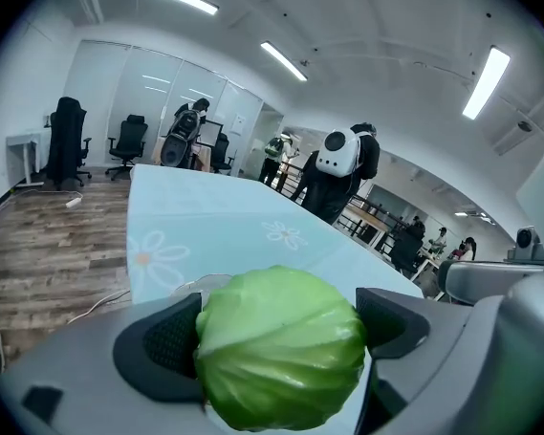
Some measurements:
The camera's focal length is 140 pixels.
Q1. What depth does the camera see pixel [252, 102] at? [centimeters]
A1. 317.2cm.

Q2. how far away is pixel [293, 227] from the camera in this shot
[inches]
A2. 20.8in.

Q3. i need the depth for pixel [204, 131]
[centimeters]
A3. 213.5cm.

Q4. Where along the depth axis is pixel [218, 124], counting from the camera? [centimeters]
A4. 220.8cm.

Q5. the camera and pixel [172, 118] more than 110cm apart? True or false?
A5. True.

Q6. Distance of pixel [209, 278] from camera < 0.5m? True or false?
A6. True.

